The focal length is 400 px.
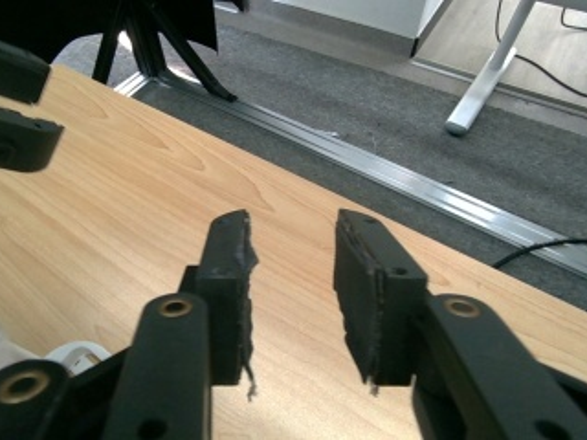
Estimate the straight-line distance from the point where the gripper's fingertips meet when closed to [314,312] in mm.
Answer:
207

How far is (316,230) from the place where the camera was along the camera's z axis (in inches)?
13.80

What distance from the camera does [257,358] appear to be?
0.29m

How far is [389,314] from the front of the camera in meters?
0.08

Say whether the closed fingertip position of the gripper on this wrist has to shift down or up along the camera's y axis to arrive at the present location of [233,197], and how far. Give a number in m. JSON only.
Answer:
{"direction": "up", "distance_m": 0.028}

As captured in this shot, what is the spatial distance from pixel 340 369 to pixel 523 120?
1.34 meters

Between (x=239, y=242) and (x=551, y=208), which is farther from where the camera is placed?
(x=551, y=208)

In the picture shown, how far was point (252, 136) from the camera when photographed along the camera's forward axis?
50.73 inches

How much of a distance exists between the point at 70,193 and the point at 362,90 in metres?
1.21

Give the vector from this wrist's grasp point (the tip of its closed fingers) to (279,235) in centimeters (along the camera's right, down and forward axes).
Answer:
(-1.1, 0.7, 23.4)

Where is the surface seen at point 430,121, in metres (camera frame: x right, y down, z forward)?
(0.439, -0.318, 1.333)

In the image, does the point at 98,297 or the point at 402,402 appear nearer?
the point at 402,402

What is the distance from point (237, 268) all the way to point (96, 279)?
28.7 centimetres

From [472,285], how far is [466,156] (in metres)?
1.03

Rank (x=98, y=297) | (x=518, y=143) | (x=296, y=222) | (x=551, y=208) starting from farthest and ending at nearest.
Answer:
(x=518, y=143), (x=551, y=208), (x=296, y=222), (x=98, y=297)

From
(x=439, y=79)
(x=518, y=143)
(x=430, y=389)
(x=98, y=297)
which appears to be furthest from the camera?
(x=439, y=79)

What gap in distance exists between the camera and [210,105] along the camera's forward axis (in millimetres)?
1370

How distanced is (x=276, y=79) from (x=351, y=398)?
1329mm

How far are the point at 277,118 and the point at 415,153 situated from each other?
1.477 ft

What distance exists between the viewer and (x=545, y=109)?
1378 mm

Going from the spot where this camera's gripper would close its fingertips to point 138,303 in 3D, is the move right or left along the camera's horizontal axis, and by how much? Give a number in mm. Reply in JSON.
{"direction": "left", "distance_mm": 122}

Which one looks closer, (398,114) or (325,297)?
(325,297)

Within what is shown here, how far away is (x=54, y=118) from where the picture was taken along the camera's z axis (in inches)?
16.78

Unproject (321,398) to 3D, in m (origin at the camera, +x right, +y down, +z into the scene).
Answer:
(0.019, 0.122, 0.274)

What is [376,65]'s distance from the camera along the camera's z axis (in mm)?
1495

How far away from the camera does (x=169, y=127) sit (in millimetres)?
420

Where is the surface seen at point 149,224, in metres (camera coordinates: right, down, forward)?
(-0.130, 0.004, 0.349)
